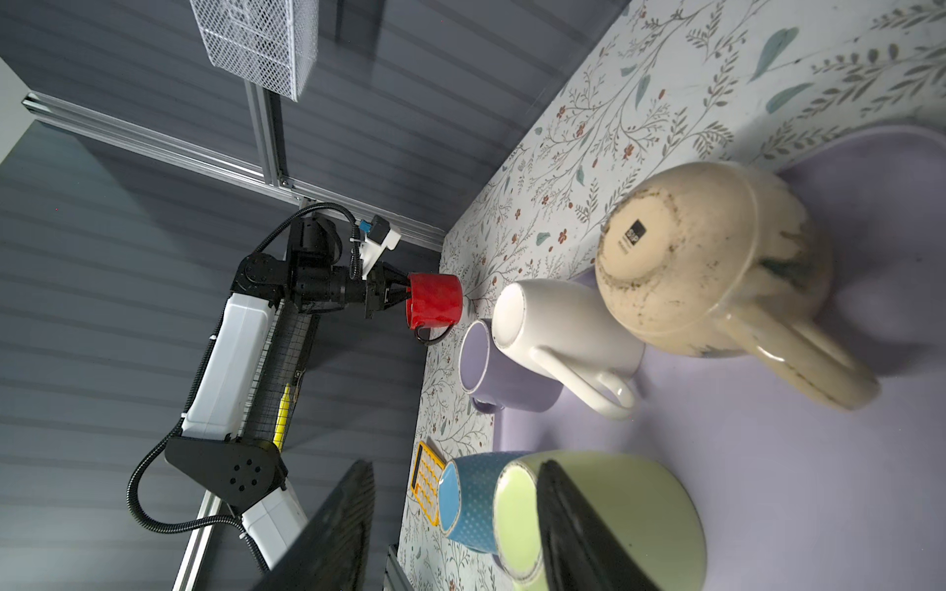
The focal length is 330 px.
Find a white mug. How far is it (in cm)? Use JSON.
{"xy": [557, 331], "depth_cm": 24.2}
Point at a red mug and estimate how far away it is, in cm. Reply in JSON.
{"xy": [435, 304], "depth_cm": 53.3}
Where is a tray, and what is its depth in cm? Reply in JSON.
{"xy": [816, 487], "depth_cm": 15.7}
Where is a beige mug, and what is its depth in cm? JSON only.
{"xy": [714, 259], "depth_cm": 14.7}
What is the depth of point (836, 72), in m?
0.189
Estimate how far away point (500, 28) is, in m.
0.469
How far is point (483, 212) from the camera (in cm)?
68.3
